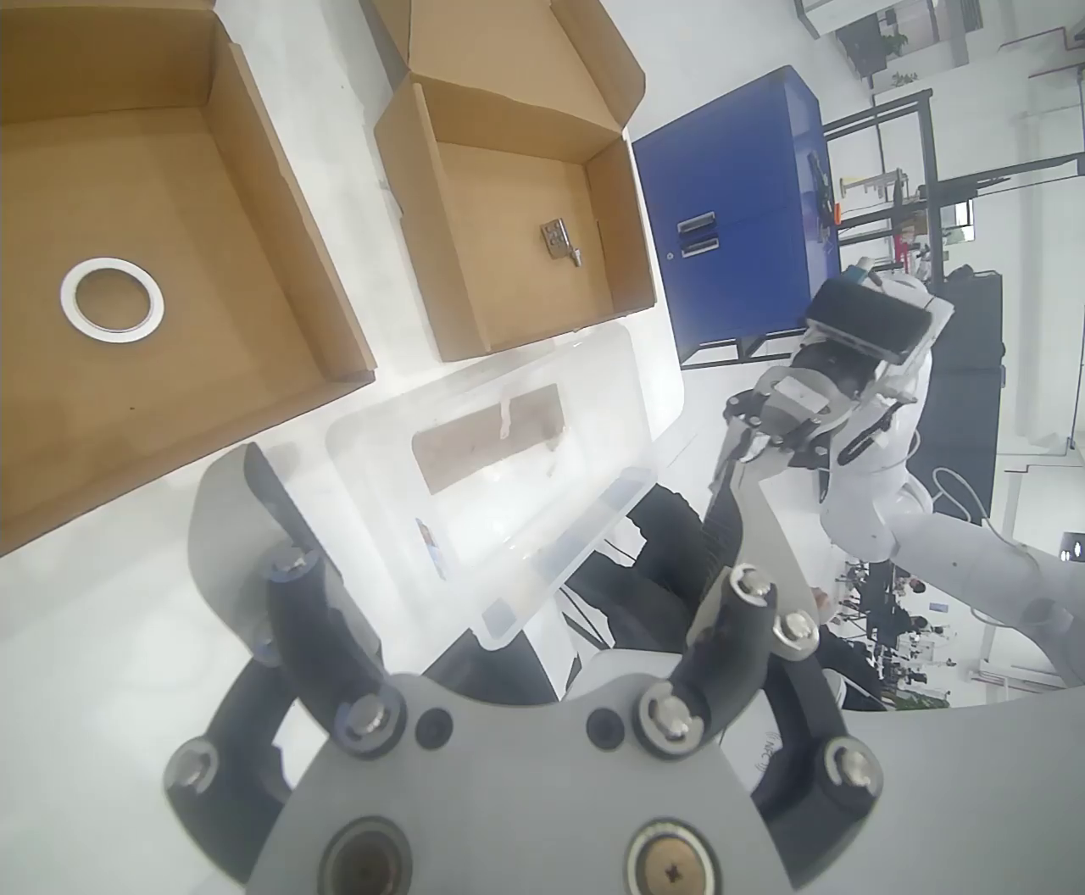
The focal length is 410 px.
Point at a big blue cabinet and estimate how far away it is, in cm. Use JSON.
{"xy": [728, 212], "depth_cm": 110.0}
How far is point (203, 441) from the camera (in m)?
0.241
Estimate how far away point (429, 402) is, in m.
0.387
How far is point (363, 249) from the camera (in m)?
0.340
